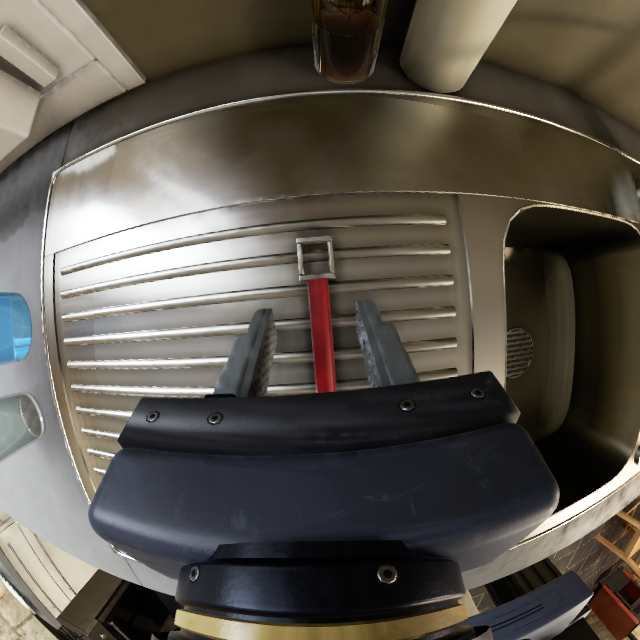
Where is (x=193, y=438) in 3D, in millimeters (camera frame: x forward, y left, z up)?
(64, 32, -30)

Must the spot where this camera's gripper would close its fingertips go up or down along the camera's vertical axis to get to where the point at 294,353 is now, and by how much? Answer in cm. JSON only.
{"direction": "down", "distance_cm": 2.4}

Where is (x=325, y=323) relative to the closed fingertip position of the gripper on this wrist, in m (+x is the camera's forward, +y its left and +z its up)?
(0.025, -0.006, -0.003)

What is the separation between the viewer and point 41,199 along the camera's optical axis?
20.1cm

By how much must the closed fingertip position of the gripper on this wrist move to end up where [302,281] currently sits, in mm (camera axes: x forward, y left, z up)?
(31, 9, 26)

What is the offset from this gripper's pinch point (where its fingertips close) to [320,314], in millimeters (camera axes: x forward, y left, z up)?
(24, -3, 3)

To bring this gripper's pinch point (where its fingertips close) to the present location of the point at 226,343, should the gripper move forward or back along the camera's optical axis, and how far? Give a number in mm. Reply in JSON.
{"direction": "forward", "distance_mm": 40}

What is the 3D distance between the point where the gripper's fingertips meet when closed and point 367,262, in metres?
0.065

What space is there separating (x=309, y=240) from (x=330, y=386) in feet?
0.327

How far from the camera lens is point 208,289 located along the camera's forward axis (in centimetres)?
20.3

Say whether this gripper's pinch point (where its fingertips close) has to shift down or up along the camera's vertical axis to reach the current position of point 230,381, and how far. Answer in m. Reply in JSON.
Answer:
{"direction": "down", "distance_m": 0.024}

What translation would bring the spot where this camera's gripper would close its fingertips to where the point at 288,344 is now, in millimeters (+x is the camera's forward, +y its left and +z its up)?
(39, 20, -18)

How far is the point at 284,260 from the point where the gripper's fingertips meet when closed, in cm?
5.8

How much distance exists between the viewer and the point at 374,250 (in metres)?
0.196

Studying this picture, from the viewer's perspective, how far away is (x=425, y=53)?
0.147 meters

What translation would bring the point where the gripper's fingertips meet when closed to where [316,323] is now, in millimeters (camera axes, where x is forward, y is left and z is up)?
(25, 0, -3)

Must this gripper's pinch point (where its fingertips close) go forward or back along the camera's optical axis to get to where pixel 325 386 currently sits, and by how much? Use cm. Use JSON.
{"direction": "forward", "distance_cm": 2.6}

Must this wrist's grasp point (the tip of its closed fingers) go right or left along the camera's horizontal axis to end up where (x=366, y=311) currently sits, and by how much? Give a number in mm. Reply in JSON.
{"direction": "right", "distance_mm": 26}
